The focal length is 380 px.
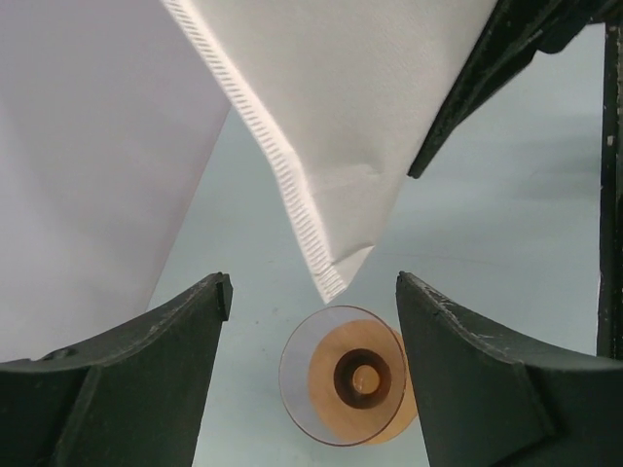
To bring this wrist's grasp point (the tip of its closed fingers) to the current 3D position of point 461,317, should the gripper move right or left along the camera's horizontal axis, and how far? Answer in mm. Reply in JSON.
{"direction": "right", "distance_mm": 40}

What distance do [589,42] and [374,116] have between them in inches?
27.43

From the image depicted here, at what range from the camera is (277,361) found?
57.5 cm

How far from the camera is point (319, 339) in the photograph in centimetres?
39.9

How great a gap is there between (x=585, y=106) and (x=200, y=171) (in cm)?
70.3

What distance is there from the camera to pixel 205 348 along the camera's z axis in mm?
125

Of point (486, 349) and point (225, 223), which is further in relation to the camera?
point (225, 223)

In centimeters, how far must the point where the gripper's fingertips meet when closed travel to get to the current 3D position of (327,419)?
27.7

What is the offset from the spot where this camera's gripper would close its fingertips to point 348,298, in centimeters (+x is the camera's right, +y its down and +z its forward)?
(5.3, 7.6, 42.7)

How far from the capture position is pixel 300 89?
4.57 inches

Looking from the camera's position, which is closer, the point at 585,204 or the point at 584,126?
the point at 585,204

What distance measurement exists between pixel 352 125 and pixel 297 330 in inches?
10.67

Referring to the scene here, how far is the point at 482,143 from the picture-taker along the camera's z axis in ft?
1.967

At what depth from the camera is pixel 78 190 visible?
0.596 meters

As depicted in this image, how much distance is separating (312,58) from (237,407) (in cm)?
56.4

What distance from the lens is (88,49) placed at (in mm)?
591

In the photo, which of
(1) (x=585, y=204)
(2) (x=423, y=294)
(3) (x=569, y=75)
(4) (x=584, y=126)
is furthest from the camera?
(3) (x=569, y=75)

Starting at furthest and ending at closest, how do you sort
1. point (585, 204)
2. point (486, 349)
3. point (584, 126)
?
point (584, 126), point (585, 204), point (486, 349)

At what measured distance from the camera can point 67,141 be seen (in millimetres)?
576

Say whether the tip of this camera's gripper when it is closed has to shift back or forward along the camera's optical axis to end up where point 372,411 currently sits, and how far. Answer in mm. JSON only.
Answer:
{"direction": "forward", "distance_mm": 216}

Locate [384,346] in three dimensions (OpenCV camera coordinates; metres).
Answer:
(0.070, 0.113, 0.387)

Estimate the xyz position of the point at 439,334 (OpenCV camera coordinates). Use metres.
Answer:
(0.033, 0.026, 0.100)

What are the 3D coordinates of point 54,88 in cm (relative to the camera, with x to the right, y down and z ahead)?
(-38.3, -21.9, 55.5)

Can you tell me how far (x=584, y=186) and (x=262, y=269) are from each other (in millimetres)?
497

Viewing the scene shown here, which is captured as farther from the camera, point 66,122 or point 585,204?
point 66,122

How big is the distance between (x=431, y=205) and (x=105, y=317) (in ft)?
1.901

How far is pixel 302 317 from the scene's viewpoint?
0.589 metres
